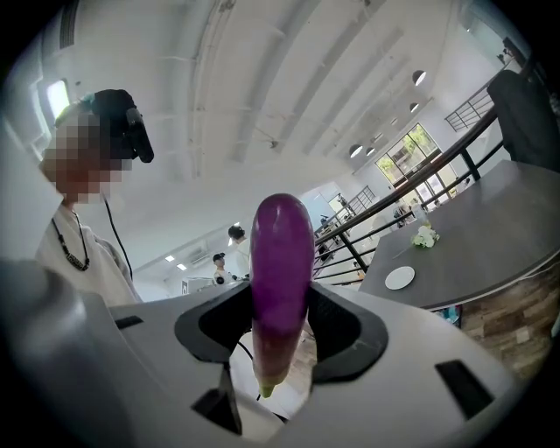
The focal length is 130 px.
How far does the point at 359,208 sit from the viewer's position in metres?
5.24

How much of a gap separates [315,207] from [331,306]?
5567 millimetres

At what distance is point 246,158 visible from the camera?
3125 mm

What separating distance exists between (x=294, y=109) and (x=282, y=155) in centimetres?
148.0

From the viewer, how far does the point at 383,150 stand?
16.800ft

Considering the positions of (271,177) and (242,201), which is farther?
(271,177)

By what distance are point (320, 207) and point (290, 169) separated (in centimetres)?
227.0

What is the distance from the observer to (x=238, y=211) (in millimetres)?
2594

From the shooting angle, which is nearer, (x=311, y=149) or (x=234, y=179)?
(x=234, y=179)

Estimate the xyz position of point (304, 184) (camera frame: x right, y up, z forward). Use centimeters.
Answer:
(77.3, 112.3, 400.3)

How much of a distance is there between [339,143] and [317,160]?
1.21 m

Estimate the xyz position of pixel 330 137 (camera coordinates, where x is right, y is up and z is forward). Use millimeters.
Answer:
(1827, 3003, 4197)

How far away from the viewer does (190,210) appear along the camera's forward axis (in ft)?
6.99

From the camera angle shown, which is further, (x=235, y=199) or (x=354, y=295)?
(x=235, y=199)

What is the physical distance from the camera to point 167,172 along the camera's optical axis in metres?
1.87

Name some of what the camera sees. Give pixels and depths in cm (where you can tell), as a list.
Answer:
- eggplant [283,255]: 8.1 cm
- table [490,254]

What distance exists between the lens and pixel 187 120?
1391 millimetres

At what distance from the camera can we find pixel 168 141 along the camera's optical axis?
4.770 ft
